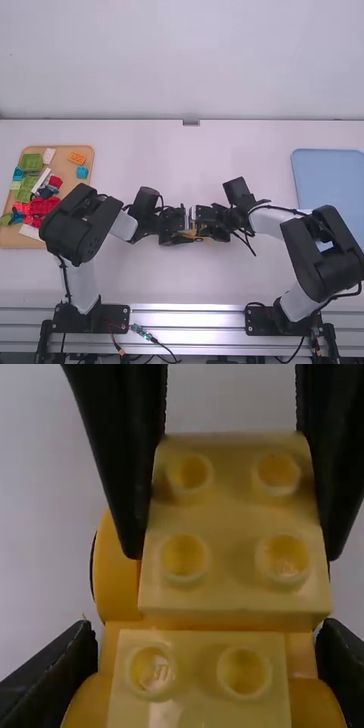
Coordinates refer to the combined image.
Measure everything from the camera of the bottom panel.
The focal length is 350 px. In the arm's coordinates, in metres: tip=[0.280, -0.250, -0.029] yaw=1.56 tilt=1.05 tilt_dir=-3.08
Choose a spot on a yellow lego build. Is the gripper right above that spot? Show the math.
Yellow lego build: at (195, 712)
Going straight down, the gripper lands at: (199, 642)
Offset right in the picture ≈ 0.003 m
Offset up in the picture ≈ -0.019 m
Picture right, in the arm's axes = (cos(yaw), sin(yaw)) = (cos(1.56), sin(1.56)) = (0.011, 1.000)
Picture up, in the arm's axes = (-sin(yaw), cos(yaw)) = (-1.000, 0.011)
Move = offset right * picture right + offset up * picture up = 0.003 * (0.011, 1.000) + (-0.019) * (-1.000, 0.011) = (0.019, 0.003) m
New position = tip + move = (0.280, -0.250) + (0.019, 0.003) = (0.299, -0.247) m
Length of the move = sqrt(0.019^2 + 0.003^2) = 0.019 m
Lined up (within 0.02 m)? 0.019 < 0.02, so yes
